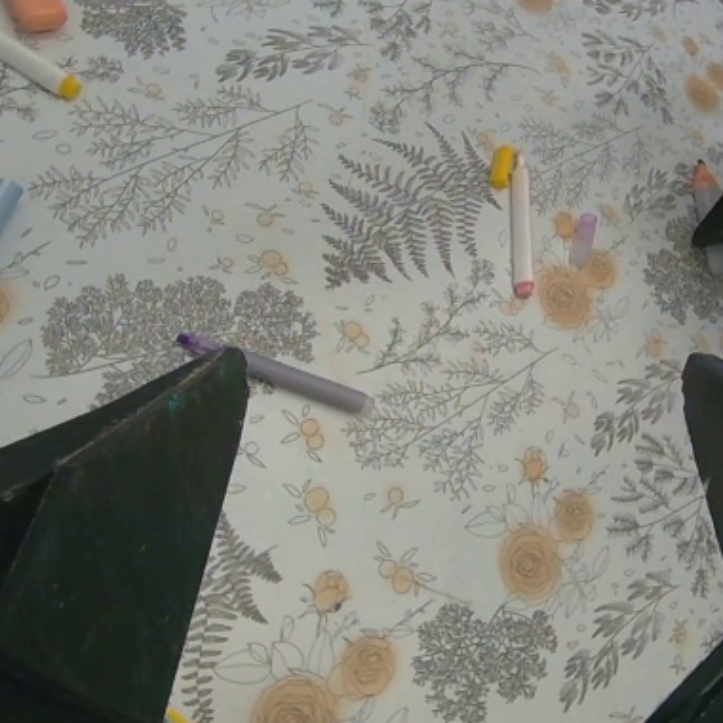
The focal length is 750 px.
Q1. Nudging the purple pen near (297, 381) sideways with fingers on its left side in the camera's view: toward the gripper or away from the gripper?
A1. toward the gripper

Q2. To bring the yellow cap near (505, 156) into the middle of the view after focusing on the purple pen near (297, 381), should I tell the operator to pan right or left?
A2. right

Q3. With a gradient filter shading the lower part of the frame, which of the purple pen near (297, 381) or the yellow cap near (505, 156) receives heavier shading?
A3. the purple pen

Q4. If the camera wanted to lean toward the yellow cap near (505, 156), which way would it lean, right or left?
A4. right

